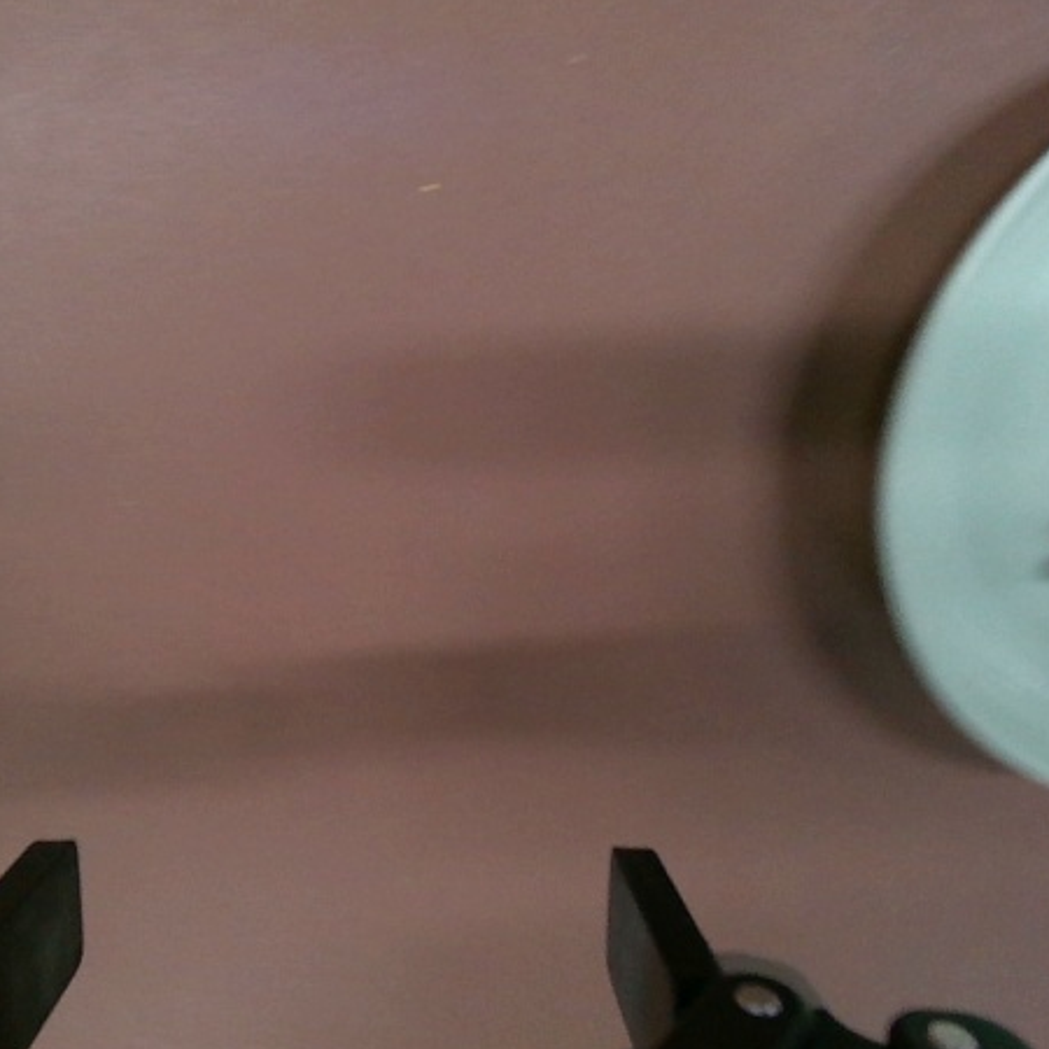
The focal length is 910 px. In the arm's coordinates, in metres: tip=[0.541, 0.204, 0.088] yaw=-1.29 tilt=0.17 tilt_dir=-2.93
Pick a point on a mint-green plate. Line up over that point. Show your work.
Mint-green plate: at (1024, 383)
Where the gripper would land: (373, 656)
Gap right in the image ≈ 0.165 m
Gap up in the image ≈ 0.075 m
Image right, in the arm's axes = (cos(yaw), sin(yaw)) = (cos(-1.29), sin(-1.29)) = (0.277, -0.961)
Image up, in the arm's axes = (-sin(yaw), cos(yaw)) = (0.961, 0.277)
Move = gap right × image right + gap up × image up = 0.165 × (0.277, -0.961) + 0.075 × (0.961, 0.277) = (0.118, -0.138) m
Target = tip + move = (0.541, 0.204) + (0.118, -0.138) = (0.659, 0.066) m
Distance to move = √(0.118² + (-0.138)²) = 0.182 m
Lined up to begin with (within 0.02 m)? 0.182 ≥ 0.02, so no
